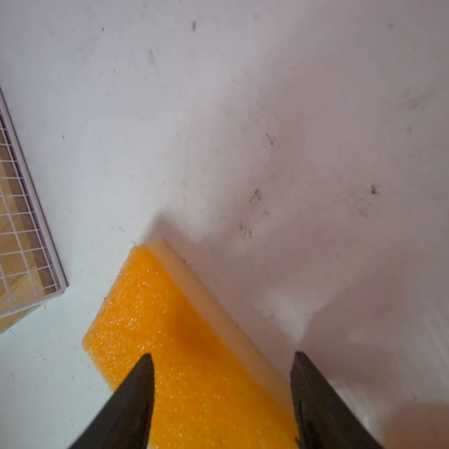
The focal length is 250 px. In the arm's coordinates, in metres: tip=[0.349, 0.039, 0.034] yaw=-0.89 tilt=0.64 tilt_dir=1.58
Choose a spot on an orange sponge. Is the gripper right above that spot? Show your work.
Orange sponge: pixel (161, 323)
Where the gripper would land: (219, 363)
Gap right in the image ≈ -0.028 m
Gap up in the image ≈ 0.010 m
Image right, in the arm's axes = (cos(yaw), sin(yaw)) = (cos(-0.89), sin(-0.89)) = (0.629, -0.777)
Image up, in the arm's axes = (-sin(yaw), cos(yaw)) = (0.777, 0.629)
Move = gap right × image right + gap up × image up = -0.028 × (0.629, -0.777) + 0.010 × (0.777, 0.629) = (-0.010, 0.028) m
Goal = tip + move = (0.349, 0.039) + (-0.010, 0.028) = (0.339, 0.067) m
Distance to move = √((-0.010)² + 0.028²) = 0.030 m
Lined up (within 0.02 m)? 0.030 ≥ 0.02, so no
